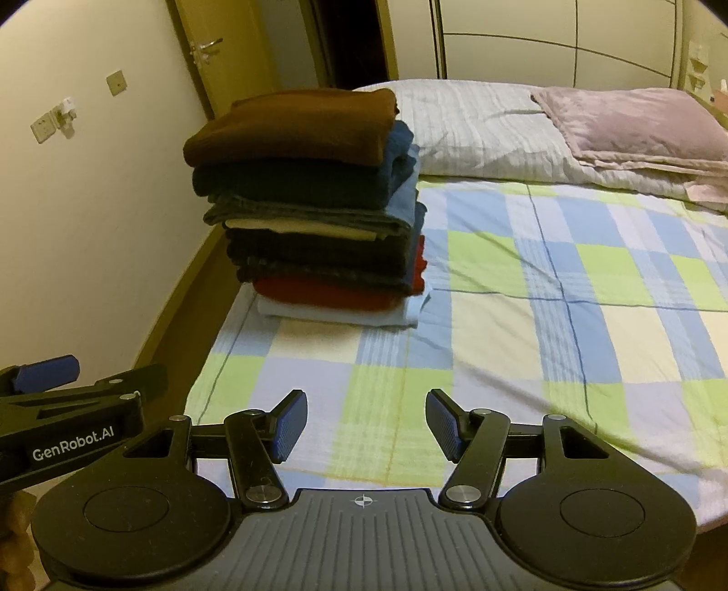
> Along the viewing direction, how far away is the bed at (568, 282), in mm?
558 mm
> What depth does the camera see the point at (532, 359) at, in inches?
18.5 in
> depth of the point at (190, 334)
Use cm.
128.8 cm
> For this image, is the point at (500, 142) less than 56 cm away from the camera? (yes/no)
No
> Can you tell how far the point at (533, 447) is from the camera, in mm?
84 mm
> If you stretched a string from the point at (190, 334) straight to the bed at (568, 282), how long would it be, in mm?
1339 mm
